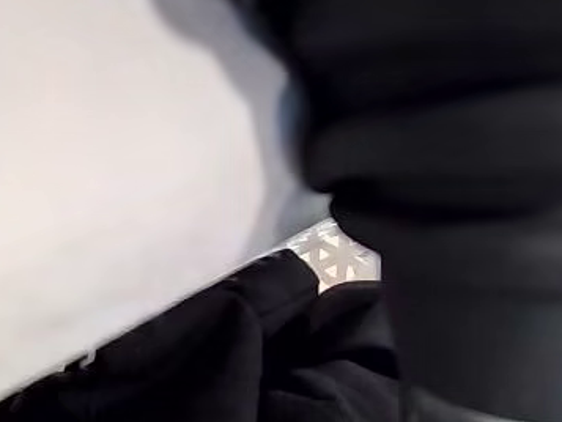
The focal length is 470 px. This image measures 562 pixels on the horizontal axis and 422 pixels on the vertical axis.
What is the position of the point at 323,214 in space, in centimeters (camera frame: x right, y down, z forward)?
(0.6, 0.1, 7.2)

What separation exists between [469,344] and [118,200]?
4.8cm

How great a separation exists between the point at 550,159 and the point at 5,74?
0.264 feet

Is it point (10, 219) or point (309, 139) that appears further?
point (10, 219)

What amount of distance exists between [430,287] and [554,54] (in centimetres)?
2.4

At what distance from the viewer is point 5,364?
0.07 m

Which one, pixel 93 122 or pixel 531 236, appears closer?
pixel 531 236

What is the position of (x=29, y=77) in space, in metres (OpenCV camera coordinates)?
(-0.043, -0.023, 0.078)

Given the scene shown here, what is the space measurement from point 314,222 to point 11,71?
57 mm

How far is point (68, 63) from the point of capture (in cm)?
7.4

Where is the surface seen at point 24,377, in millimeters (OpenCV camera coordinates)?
(-39, 25, 66)

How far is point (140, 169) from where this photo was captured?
2.49 inches

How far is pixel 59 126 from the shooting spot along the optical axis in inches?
3.24

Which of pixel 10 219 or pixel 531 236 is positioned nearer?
pixel 531 236

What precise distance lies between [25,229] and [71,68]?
29mm

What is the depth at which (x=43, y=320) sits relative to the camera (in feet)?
0.23

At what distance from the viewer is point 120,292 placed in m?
0.07

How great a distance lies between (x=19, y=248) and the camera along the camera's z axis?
7.9cm

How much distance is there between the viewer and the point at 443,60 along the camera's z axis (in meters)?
0.04

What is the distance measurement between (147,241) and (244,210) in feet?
0.05

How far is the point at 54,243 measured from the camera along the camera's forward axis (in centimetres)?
8.1
